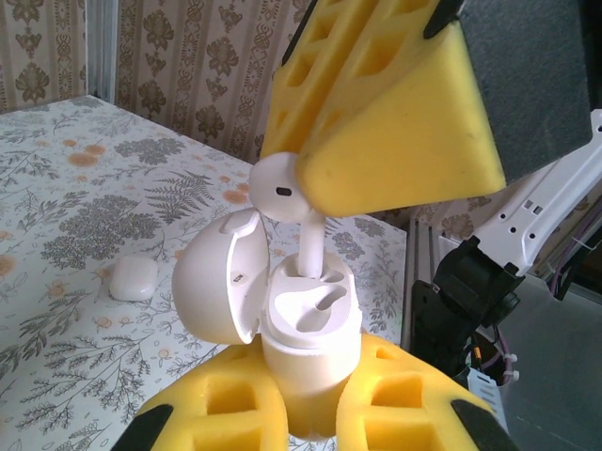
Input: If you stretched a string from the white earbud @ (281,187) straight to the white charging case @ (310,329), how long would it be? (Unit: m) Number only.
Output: 0.031
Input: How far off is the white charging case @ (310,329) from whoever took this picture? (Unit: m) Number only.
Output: 0.073
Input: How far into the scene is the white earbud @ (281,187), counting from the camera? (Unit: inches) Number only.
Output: 3.2
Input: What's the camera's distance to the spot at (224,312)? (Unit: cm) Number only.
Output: 6.3
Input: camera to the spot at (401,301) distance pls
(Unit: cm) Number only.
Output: 53.3
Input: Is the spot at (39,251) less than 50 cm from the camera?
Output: yes
